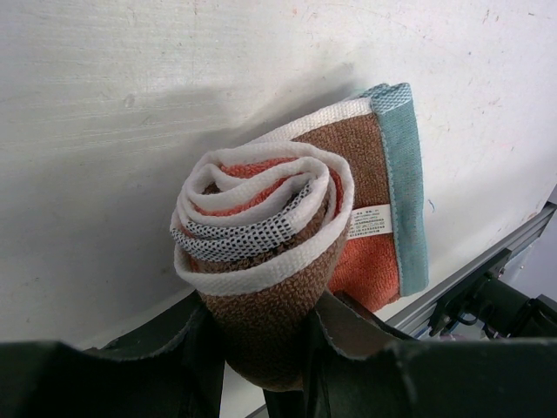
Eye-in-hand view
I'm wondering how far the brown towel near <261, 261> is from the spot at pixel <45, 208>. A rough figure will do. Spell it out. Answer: Sixty-five millimetres
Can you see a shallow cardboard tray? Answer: Nope
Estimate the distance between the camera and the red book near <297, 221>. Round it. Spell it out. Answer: Not in view
